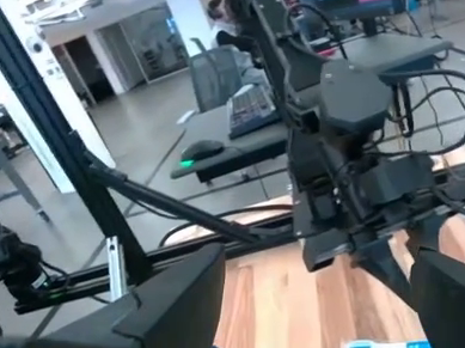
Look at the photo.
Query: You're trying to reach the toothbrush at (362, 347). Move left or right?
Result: Right.
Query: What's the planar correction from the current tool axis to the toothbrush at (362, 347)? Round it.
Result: You'd move 0.08 metres to the right and 0.27 metres down.
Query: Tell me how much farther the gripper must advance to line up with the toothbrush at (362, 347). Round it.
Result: Still 0.26 metres.
